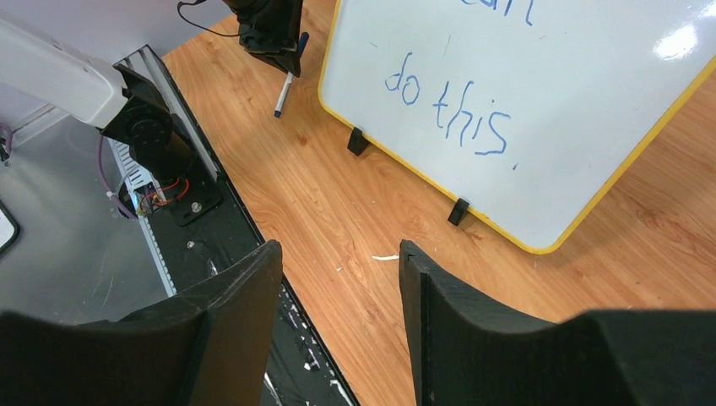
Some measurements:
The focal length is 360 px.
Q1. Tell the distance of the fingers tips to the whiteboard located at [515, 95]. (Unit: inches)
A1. 10.3 in, roughly.

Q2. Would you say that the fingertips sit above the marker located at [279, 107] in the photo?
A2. No.

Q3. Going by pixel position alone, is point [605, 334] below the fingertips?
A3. Yes.

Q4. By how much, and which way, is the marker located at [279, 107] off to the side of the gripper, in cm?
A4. I'd say 10.5 cm to the left.

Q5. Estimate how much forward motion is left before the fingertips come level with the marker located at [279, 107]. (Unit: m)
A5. It's 0.367 m.

